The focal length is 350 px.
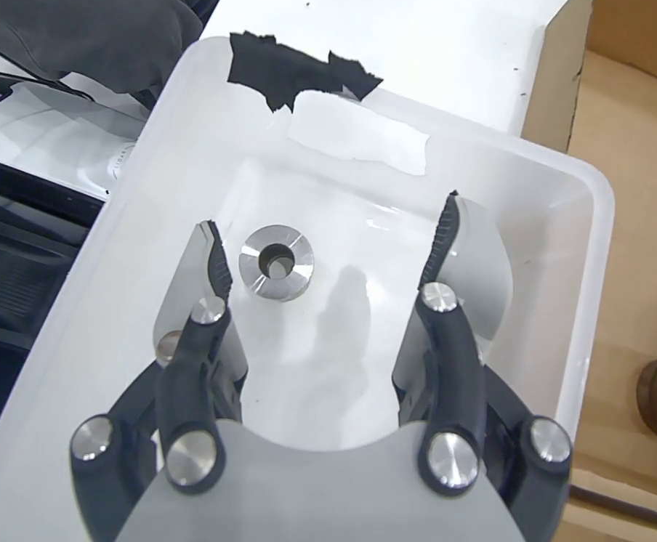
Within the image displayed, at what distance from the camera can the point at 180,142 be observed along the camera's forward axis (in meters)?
0.155

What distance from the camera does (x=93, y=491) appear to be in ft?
0.223

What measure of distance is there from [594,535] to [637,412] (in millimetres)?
82

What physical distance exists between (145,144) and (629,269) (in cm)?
31.0

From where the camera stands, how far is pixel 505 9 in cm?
25.9

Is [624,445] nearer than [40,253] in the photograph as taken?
Yes

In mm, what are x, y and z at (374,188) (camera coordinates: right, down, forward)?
(29, -54, 226)

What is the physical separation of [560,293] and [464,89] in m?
0.183

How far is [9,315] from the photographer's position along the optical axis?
0.509 metres

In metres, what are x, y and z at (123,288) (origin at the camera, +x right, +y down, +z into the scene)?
(-0.099, 0.008, 0.170)

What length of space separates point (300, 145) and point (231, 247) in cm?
8.0

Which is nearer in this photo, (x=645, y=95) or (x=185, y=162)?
(x=185, y=162)

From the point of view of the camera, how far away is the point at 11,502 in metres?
0.131

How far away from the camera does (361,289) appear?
230 millimetres

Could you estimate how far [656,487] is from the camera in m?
0.185

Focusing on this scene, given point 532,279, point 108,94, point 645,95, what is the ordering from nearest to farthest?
point 532,279, point 645,95, point 108,94

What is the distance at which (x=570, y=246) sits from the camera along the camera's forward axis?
0.148 m

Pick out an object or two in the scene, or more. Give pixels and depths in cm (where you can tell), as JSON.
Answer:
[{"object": "shiny metal ring", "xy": [274, 262]}, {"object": "white plastic bin", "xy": [601, 201], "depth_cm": 13.9}]
